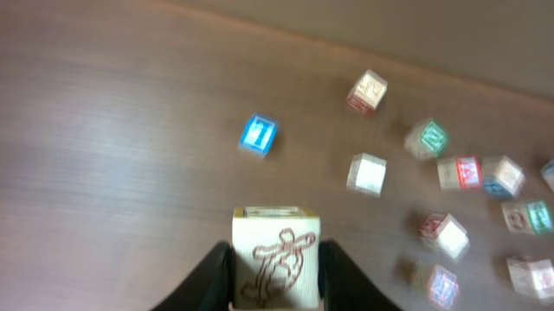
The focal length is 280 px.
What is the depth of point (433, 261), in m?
0.323
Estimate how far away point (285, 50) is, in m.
0.337
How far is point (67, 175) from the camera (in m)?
0.290
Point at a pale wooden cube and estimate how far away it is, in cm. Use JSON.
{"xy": [459, 168], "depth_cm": 31.1}
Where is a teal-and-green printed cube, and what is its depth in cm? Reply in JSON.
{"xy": [426, 142], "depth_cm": 30.9}
